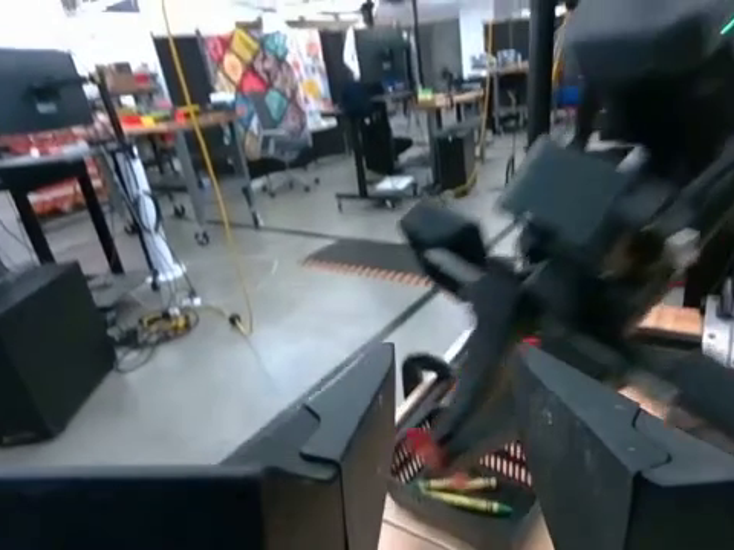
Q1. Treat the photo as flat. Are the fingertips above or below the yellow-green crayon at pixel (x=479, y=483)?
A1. above

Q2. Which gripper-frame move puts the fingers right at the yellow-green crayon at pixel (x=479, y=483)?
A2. right 57mm, down 304mm, forward 297mm

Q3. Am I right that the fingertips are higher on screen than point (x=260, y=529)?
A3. yes

